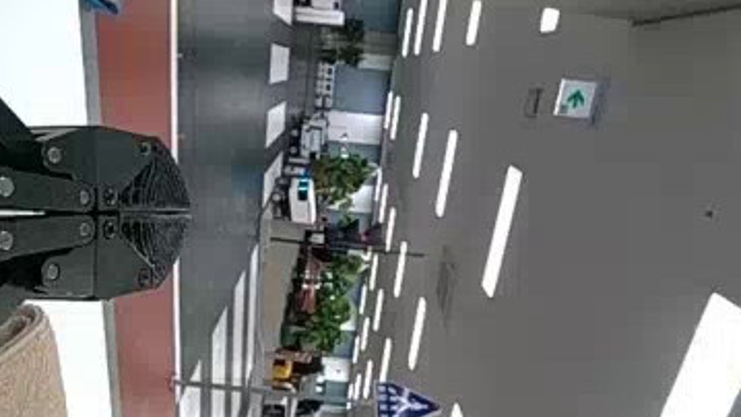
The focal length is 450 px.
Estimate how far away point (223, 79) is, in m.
4.046
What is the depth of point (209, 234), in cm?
409.0
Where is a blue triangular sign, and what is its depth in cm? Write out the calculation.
Location: (405, 405)
Edges: (378, 405), (438, 405)
Apparent size = 438 - 378 = 60 px
Physical size: about 44.6 cm
Distance = focal length * physical size / apparent size = 450 * 44.6 / 60 = 334.5 cm
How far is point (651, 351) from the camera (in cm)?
218.1
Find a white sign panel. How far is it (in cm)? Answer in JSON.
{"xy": [578, 98], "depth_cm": 279.5}
